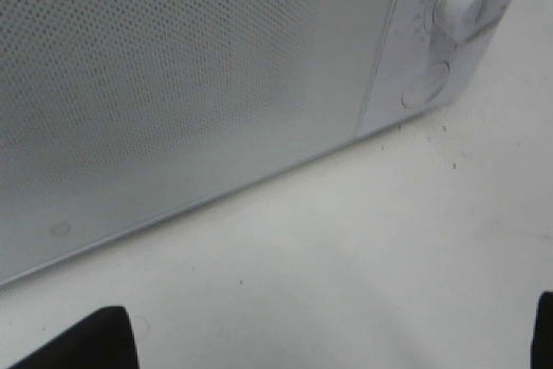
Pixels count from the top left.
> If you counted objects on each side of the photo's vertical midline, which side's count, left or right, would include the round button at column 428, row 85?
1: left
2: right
2: right
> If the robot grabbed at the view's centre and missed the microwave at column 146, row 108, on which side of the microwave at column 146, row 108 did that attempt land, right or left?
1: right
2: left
1: right
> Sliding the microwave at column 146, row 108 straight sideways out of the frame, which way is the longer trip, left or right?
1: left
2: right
2: right
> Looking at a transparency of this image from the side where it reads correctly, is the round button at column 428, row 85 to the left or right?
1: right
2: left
1: right
